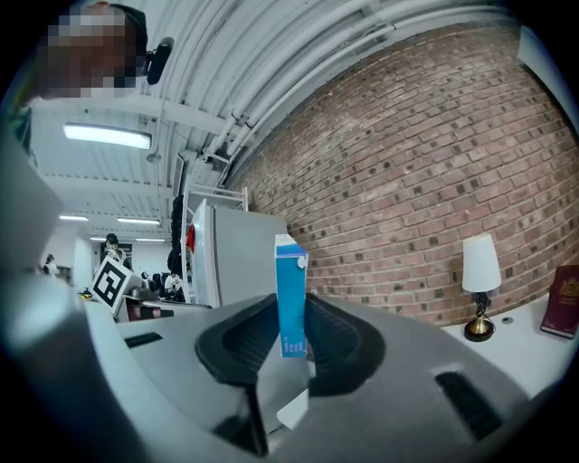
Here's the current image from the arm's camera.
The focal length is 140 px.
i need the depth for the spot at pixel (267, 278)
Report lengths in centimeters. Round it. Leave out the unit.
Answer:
73
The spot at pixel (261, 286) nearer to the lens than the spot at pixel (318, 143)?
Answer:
Yep.
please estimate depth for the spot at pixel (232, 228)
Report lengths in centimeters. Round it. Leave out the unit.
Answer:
66
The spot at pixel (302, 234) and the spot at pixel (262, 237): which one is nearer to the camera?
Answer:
spot at pixel (262, 237)
